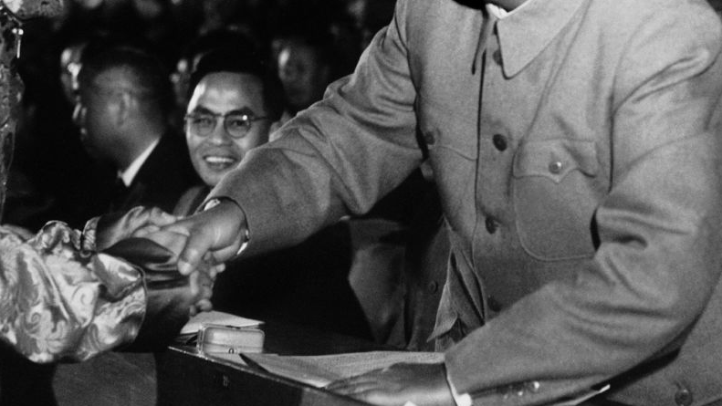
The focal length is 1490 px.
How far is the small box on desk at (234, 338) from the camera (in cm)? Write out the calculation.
Endpoints: (196, 339), (264, 342)
True size ≈ 10.9 cm
Size in the image = √((264 − 196)² + (342 − 339)²) = 68 px
Distance from the camera = focal length × true size ÷ size in the image = 1490 × 10.9 ÷ 68 = 238.8 cm
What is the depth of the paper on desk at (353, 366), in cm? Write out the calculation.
Endpoints: (246, 362), (443, 357)
True size ≈ 28.1 cm
Size in the image = √((443 − 246)² + (362 − 357)²) = 197 px
Distance from the camera = focal length × true size ÷ size in the image = 1490 × 28.1 ÷ 197 = 212.5 cm
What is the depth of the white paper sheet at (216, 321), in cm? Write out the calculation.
Endpoints: (182, 329), (263, 322)
True size ≈ 14.5 cm
Size in the image = √((263 − 182)² + (329 − 322)²) = 81 px
Distance from the camera = focal length × true size ÷ size in the image = 1490 × 14.5 ÷ 81 = 266.7 cm
